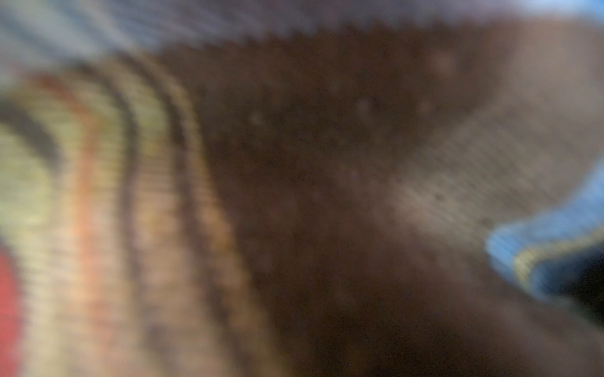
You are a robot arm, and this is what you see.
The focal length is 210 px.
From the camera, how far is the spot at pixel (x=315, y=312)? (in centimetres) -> 5.4cm.
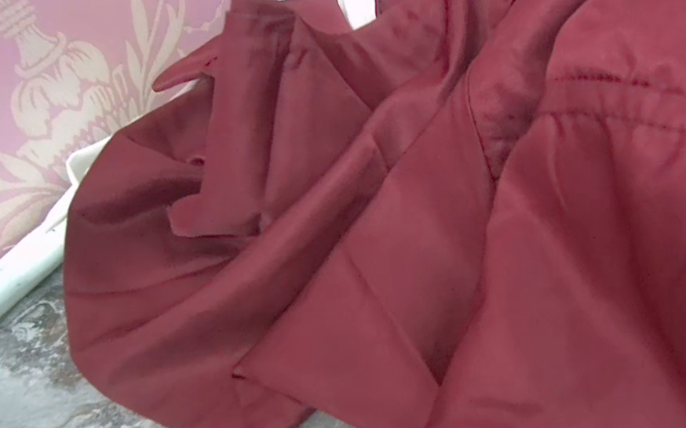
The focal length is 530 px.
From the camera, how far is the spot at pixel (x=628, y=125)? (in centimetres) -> 10.1cm.
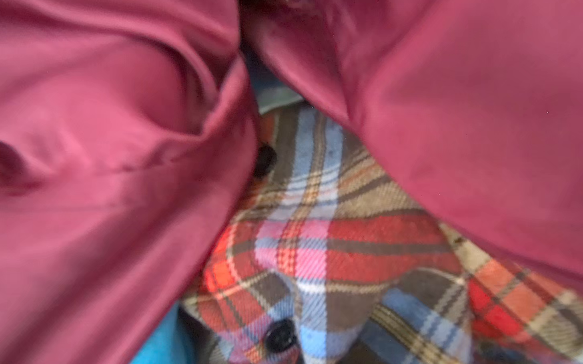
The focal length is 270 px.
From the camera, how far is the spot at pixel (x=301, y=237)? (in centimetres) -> 6.6cm.
